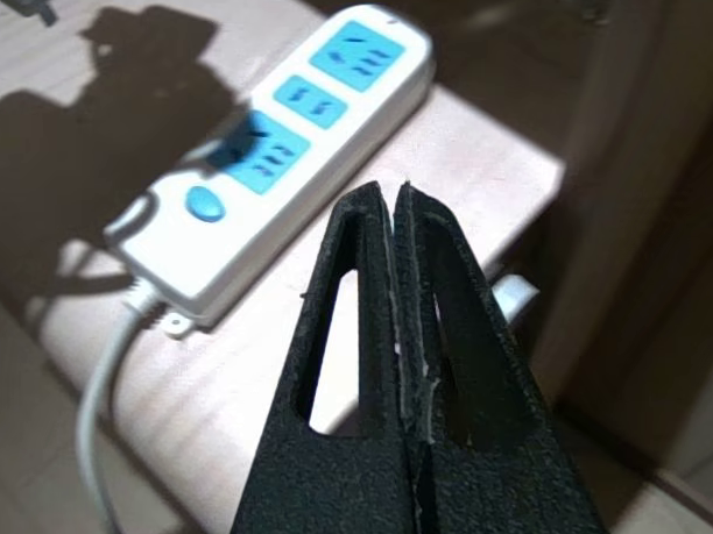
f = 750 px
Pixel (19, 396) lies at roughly 106cm from the camera.
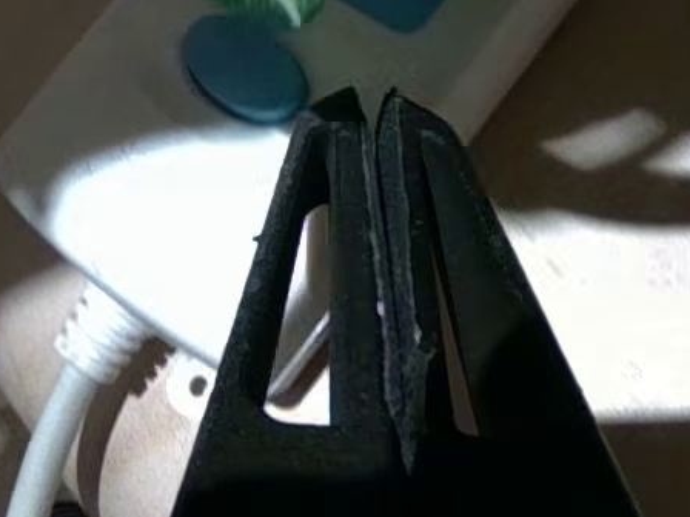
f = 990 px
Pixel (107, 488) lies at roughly 17cm from the camera.
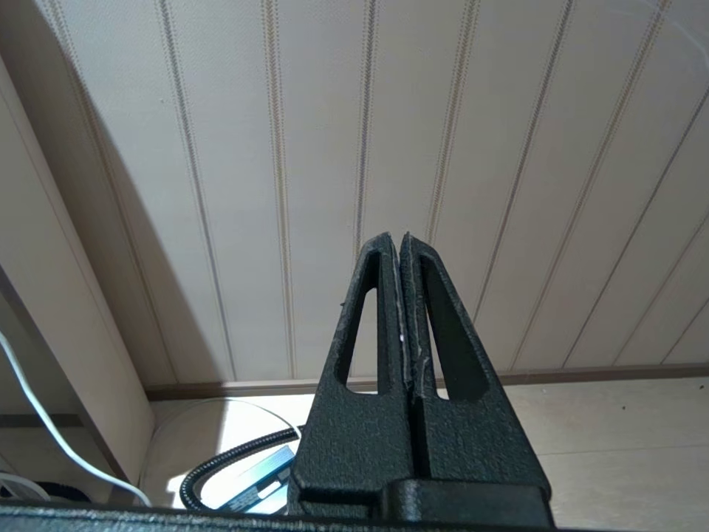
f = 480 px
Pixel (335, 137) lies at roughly 74cm from the camera.
